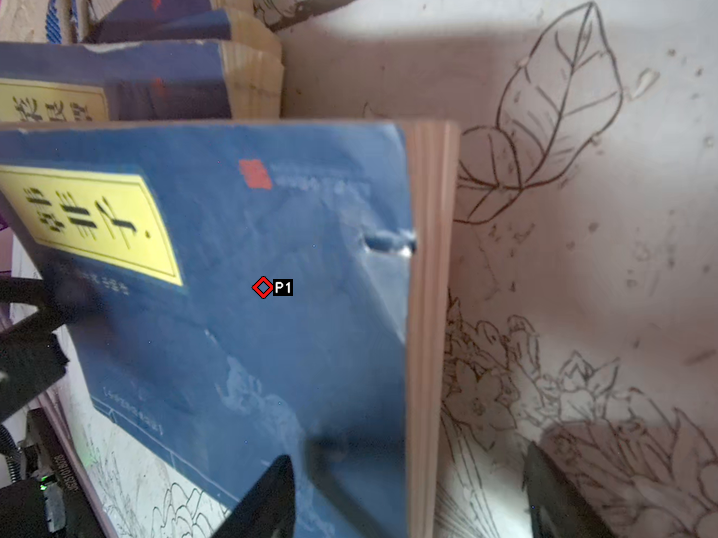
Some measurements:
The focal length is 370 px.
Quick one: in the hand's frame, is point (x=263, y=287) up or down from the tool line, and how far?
Up by 5 centimetres.

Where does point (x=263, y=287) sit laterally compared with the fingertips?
Left by 3 centimetres.

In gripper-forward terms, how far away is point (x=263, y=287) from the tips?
1 centimetre.

